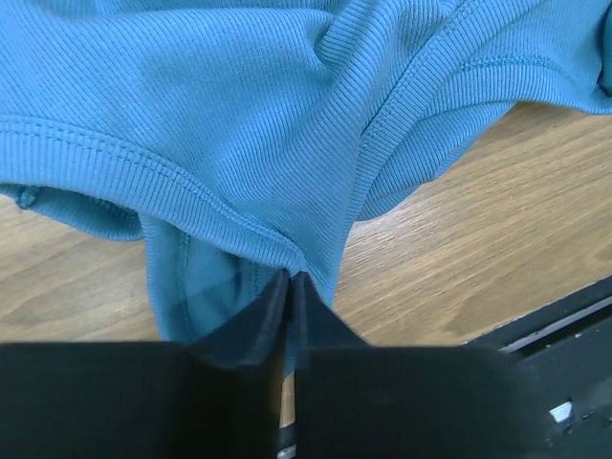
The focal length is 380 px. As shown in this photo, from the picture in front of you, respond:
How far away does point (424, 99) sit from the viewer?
142 mm

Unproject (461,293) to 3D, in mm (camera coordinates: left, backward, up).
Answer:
(-88, -214, -34)

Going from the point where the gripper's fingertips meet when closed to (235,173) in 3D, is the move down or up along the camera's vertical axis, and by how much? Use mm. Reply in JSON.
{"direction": "up", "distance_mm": 41}

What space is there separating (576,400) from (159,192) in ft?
0.95

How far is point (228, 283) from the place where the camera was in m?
0.17

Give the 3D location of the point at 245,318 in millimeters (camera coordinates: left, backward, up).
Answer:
(16, -96, -22)

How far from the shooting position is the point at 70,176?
0.348 feet

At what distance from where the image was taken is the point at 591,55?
0.544 ft

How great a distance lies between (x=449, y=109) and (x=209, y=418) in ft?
0.48

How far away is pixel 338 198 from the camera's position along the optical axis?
0.14 meters

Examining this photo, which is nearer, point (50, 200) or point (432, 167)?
point (50, 200)

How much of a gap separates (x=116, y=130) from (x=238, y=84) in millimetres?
41

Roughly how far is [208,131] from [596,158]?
8.68 inches

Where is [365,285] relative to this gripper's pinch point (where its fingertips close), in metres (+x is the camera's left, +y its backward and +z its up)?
(-0.037, -0.050, -0.008)

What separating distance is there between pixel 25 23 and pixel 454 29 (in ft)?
0.44

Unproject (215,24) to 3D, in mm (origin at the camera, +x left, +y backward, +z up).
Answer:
(27, -109, 61)

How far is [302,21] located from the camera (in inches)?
4.74

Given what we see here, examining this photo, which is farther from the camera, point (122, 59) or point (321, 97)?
point (321, 97)

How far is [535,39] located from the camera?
0.15 m

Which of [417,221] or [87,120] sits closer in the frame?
[87,120]

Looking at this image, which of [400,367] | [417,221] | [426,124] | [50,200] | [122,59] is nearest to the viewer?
[400,367]

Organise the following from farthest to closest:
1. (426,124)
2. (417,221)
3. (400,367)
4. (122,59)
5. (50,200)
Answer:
(417,221) → (426,124) → (50,200) → (122,59) → (400,367)

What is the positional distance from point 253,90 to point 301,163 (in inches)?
1.16

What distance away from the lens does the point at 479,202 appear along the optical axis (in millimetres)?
204

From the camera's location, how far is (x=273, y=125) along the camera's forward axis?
0.14 m

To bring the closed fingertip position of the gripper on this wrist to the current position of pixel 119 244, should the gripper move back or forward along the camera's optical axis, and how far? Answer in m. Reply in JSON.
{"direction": "forward", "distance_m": 0.019}

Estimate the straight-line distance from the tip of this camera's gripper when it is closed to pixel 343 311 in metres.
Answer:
0.06
